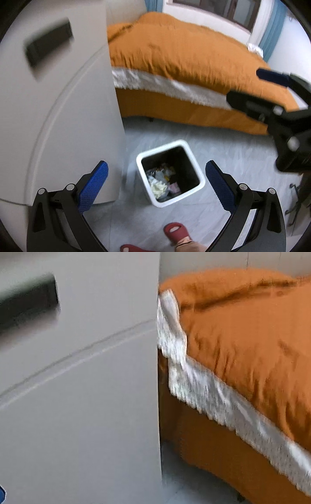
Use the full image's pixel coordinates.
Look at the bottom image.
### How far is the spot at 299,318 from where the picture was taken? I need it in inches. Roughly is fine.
24

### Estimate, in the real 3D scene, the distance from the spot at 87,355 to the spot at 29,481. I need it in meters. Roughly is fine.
0.18

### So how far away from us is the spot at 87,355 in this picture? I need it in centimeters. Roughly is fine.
30

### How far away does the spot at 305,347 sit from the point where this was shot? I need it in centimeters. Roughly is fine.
49

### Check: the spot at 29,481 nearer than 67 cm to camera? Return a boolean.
true

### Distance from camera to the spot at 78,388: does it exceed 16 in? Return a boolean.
false

